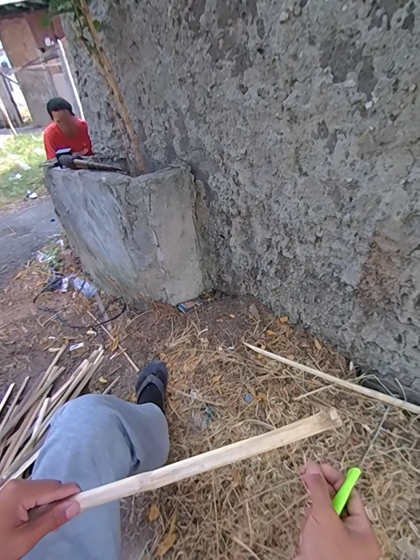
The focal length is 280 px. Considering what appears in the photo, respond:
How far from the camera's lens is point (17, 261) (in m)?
1.658

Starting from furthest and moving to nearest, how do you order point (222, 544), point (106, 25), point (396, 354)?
point (106, 25) > point (396, 354) > point (222, 544)

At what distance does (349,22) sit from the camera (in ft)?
1.900

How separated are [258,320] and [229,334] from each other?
4.84 inches

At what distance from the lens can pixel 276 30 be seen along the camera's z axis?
65.7cm

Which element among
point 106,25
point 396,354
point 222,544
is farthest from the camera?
point 106,25

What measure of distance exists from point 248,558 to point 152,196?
0.992 metres

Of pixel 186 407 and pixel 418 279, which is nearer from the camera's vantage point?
pixel 418 279

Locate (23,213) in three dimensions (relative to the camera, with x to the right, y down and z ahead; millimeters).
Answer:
(-1556, -558, 2370)

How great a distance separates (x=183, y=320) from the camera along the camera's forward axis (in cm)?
112.0

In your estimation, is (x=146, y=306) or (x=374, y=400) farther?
(x=146, y=306)

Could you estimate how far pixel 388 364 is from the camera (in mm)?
898

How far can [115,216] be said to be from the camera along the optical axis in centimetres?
100.3

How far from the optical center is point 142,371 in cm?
100.6

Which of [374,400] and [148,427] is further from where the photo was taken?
[374,400]

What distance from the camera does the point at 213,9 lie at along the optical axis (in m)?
0.737

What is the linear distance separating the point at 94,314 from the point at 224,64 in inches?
43.15

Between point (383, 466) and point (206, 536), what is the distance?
18.32 inches

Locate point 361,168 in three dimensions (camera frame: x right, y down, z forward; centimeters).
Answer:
(36.2, -26.7, 68.0)

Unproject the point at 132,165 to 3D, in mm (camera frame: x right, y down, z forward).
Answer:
(-321, -475, 1179)

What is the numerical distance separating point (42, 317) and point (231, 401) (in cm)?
99.9

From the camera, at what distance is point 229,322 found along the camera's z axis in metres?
1.097

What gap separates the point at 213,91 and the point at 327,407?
993 millimetres
